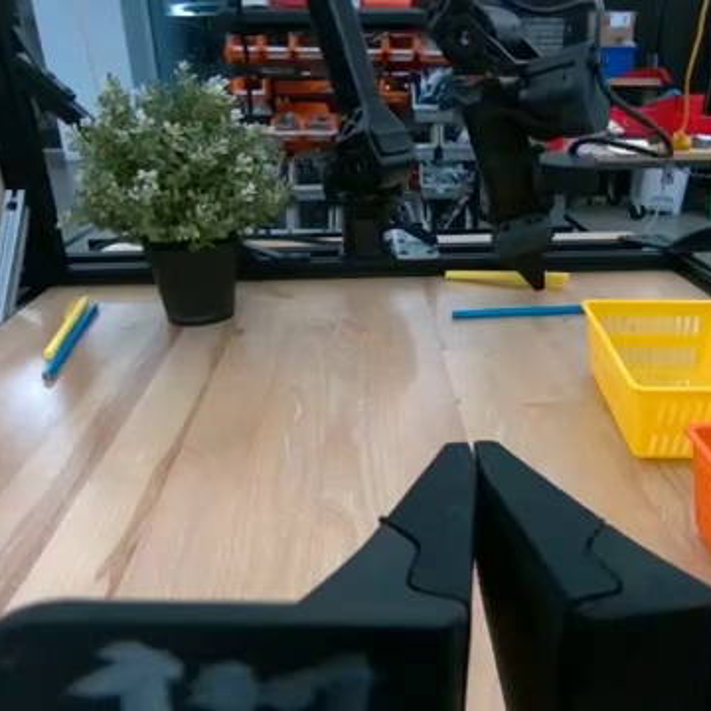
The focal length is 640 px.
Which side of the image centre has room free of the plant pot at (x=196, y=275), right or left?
right

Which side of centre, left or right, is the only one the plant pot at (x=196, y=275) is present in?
left

